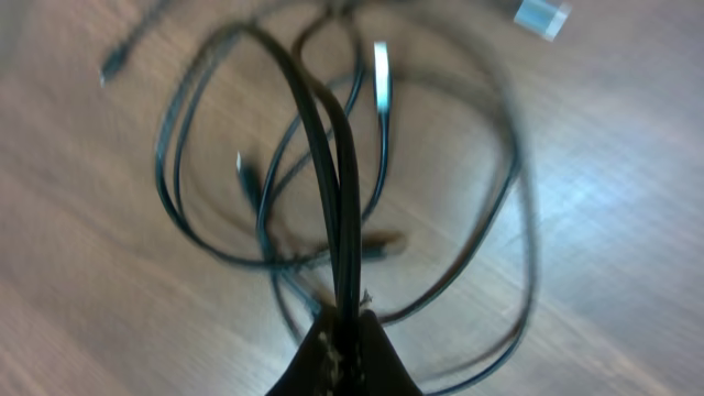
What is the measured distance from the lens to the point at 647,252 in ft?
0.702

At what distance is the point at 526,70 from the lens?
0.218 m

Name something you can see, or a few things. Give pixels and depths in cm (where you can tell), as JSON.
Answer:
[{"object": "cables", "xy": [209, 209]}, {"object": "silver plug", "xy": [383, 75], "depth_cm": 23.5}]

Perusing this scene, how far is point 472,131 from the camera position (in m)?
0.229

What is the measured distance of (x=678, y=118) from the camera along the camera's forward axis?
0.667ft

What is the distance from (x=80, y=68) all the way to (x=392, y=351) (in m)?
0.347

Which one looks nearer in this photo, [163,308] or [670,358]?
[670,358]

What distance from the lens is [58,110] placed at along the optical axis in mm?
299

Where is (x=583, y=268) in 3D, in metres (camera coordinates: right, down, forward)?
(0.145, 0.044, 0.223)

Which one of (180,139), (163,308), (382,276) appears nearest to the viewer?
(382,276)

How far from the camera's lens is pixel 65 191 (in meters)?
0.307

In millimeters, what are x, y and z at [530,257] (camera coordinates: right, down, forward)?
(115, 38, 229)

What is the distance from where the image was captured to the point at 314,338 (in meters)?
0.073

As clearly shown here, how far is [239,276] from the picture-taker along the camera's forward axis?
0.913ft

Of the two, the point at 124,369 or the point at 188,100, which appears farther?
the point at 124,369

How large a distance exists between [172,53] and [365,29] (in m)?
0.150

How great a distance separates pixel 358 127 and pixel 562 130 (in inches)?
5.04

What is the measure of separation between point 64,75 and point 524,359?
0.416 m
